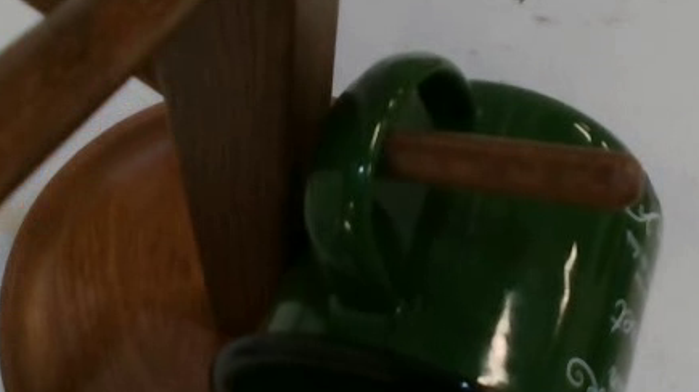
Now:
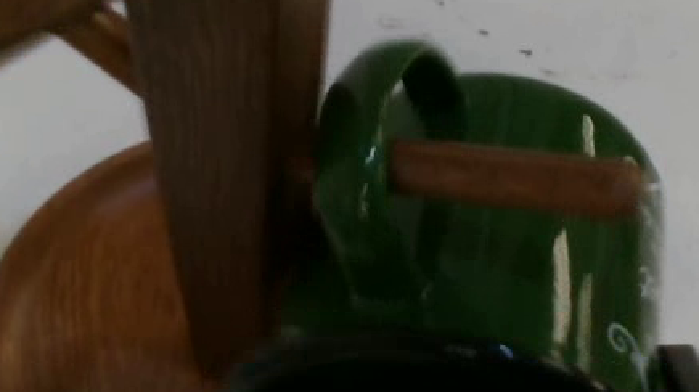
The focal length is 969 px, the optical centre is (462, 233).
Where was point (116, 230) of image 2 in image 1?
[128, 195]
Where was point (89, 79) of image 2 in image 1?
hidden
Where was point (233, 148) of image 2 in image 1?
[253, 146]
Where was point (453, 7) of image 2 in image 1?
out of view
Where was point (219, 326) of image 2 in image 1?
[237, 293]
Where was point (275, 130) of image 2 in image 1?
[293, 130]
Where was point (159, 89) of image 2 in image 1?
[181, 94]
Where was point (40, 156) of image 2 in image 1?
hidden
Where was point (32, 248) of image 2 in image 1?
[49, 216]
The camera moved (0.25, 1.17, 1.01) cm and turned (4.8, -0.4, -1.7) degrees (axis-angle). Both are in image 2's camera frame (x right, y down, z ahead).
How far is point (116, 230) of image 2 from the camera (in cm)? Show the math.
Match in image 1: (128, 195)
Lens distortion: small
Corrected for the turn = (128, 195) rotated by (-4.8, 0.4, 1.7) degrees = (136, 266)
Parallax in y = 266 - 230 = 36 px
Pixels from centre = 266 - 233 = 33 px
Depth = (focal length × move down - pixels from centre × move ahead) / parallax = (969 × 1.17 - 33 × 1.01) / 36 = (1133.73 - 33.33) / 36 = 1100.4 / 36 = 30.6 cm
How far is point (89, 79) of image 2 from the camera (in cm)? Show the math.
Match in image 1: hidden, so can't triangulate
Depth by eye ≈ 33.6 cm
